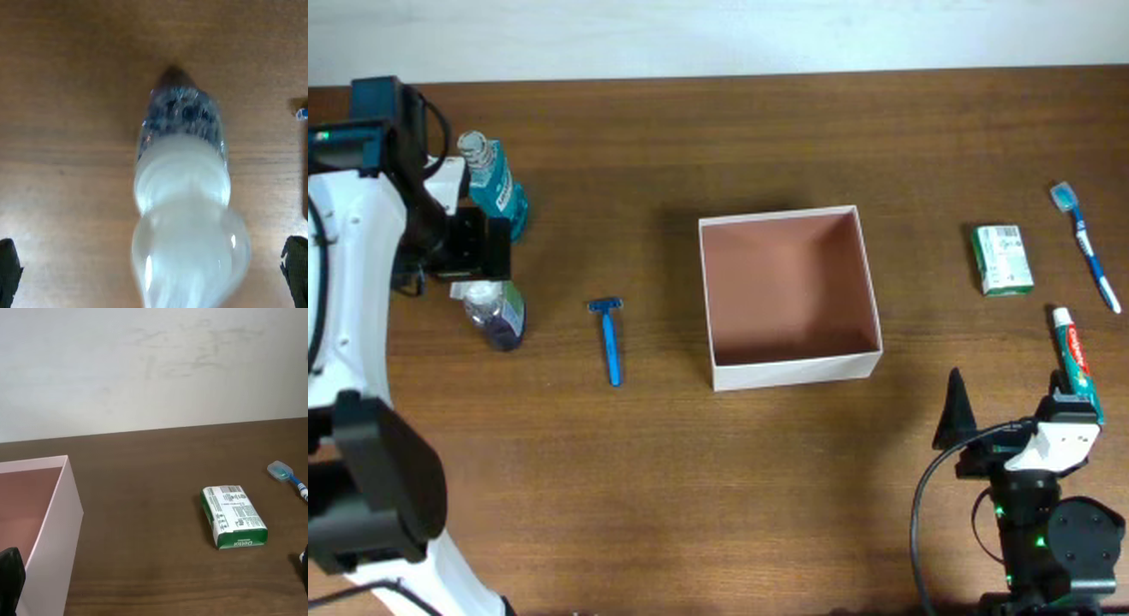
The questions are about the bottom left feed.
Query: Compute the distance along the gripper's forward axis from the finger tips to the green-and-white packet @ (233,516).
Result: 7.6 inches
